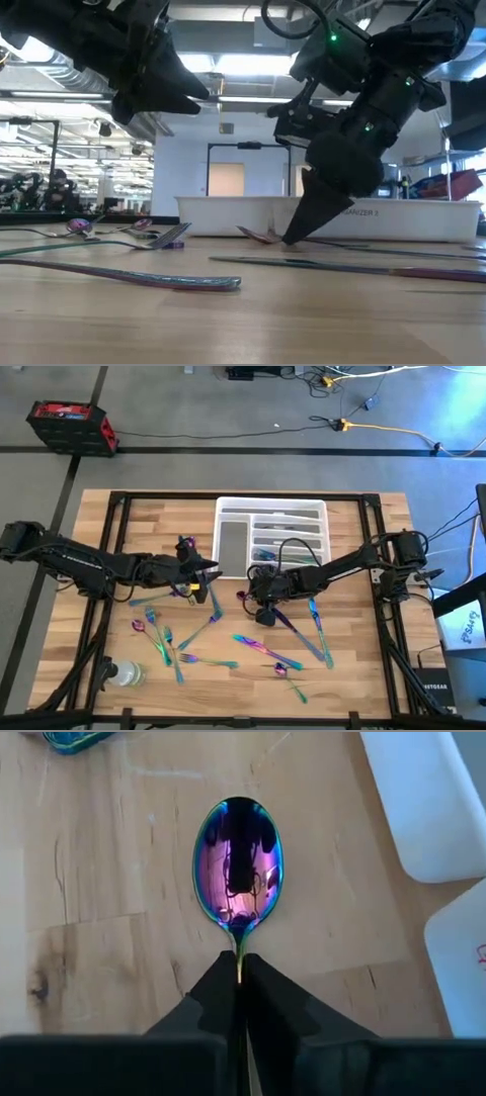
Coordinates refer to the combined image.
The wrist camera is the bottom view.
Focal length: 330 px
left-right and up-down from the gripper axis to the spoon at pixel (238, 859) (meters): 0.001 to the left, 0.034 up
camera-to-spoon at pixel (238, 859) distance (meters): 0.106
